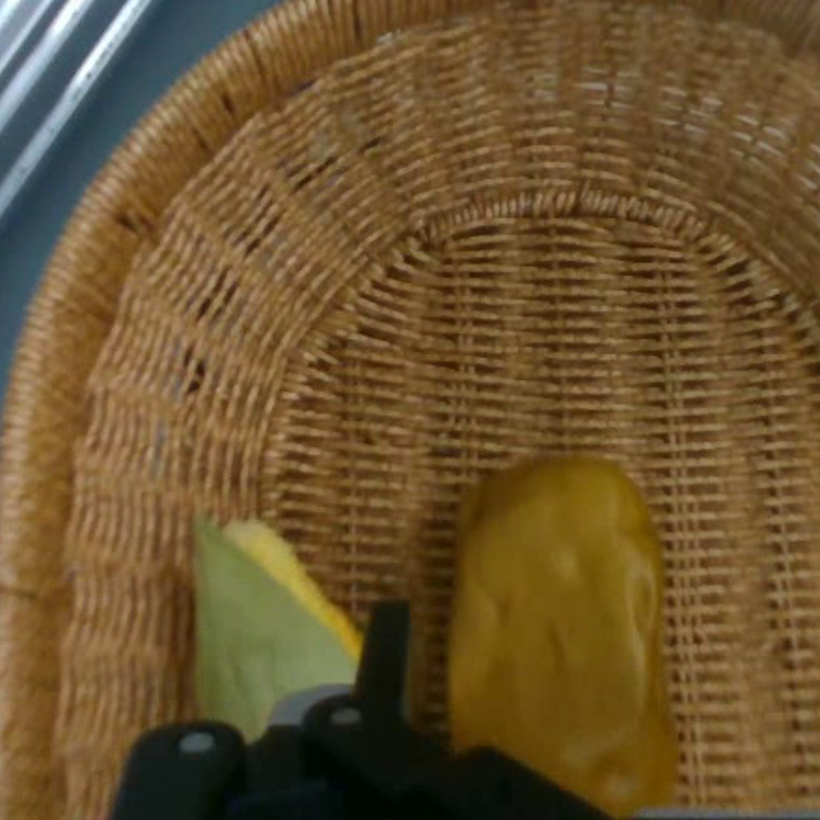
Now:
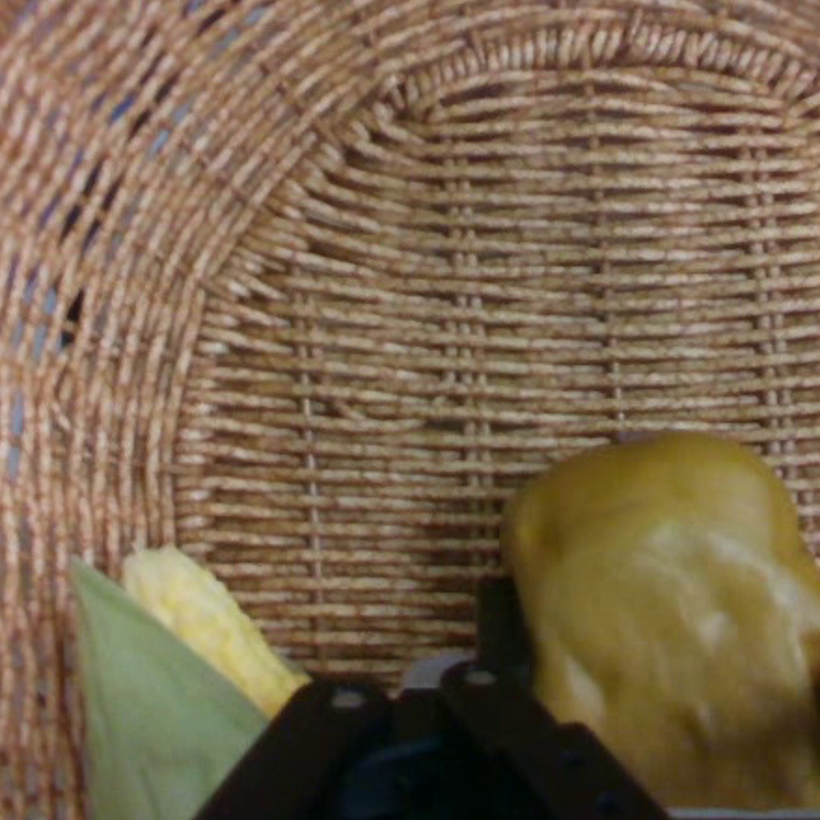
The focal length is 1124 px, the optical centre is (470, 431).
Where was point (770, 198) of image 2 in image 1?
[673, 304]
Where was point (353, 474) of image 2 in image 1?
[380, 484]
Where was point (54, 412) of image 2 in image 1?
[183, 434]
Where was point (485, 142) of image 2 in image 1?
[481, 264]
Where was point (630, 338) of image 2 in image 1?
[576, 395]
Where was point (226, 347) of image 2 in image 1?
[299, 396]
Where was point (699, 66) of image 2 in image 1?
[627, 217]
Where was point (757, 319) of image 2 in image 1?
[663, 385]
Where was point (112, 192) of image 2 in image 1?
[232, 290]
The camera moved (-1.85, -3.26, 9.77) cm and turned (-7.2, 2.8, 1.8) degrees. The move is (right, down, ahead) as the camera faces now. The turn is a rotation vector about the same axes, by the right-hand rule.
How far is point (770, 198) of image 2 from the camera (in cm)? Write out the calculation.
Match in image 1: (673, 304)
Lens distortion: small
Corrected for the turn = (673, 304) rotated by (7.2, -2.8, -1.8) degrees = (614, 154)
Shift in x = 614 - 770 = -156 px
Pixels from centre = 614 - 470 = 144 px
Depth = (focal length · move right - pixels from centre · move ahead) / shift = (1124 · (-1.85) - 144 · 9.77) / (-156) = (-2079.4 - 1406.88) / (-156) = -3486.28 / (-156) = 22.3 cm
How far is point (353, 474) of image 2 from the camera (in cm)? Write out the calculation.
Match in image 1: (380, 484)
Lens distortion: small
Corrected for the turn = (380, 484) rotated by (7.2, -2.8, -1.8) degrees = (324, 346)
Shift in y = 346 - 474 = -128 px
Pixels from centre = 346 - 431 = -85 px
Depth = (focal length · move down - pixels from centre · move ahead) / shift = (1124 · (-3.26) - (-85) · 9.77) / (-128) = (-3664.24 - (-830.45)) / (-128) = -2833.79 / (-128) = 22.1 cm
